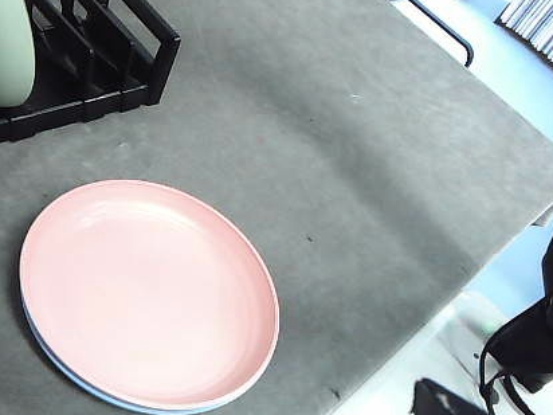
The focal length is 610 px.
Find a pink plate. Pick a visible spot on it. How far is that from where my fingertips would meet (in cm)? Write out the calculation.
Where the fingertips would meet: at (206, 401), depth ≈ 12.3 cm
Pink plate: at (148, 293), depth ≈ 48.1 cm
Ahead = object depth − fingertip depth = 48.1 − 12.3 = 35.8 cm
Right of the fingertips ≈ -4.4 cm
Down from the fingertips ≈ 0.1 cm
Straight-line distance = √(ahead² + right² + down²) = √(35.8² + (-4.4)² + 0.1²) = 36.1 cm
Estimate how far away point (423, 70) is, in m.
0.893
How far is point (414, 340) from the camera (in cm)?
56.7
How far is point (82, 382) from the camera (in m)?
0.406
